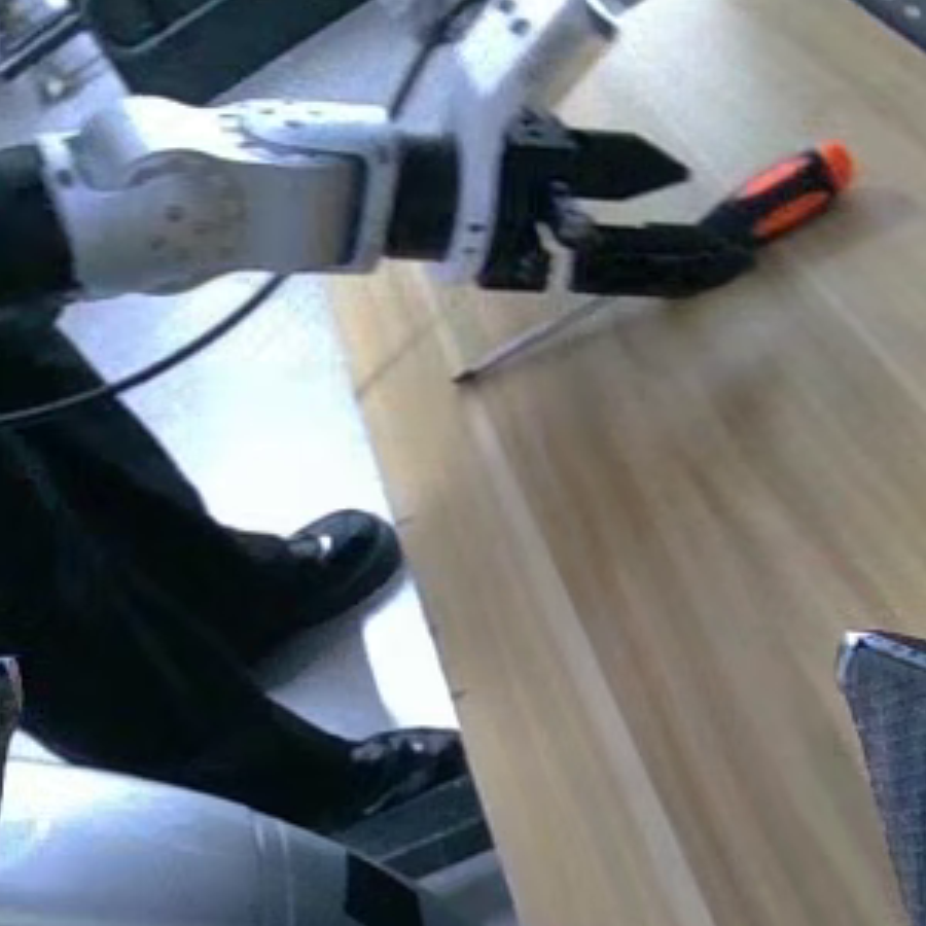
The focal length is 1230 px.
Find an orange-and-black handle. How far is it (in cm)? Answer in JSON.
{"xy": [788, 192], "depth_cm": 49.1}
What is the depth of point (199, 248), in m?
0.443
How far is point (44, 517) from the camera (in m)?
0.911
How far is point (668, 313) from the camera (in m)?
0.513
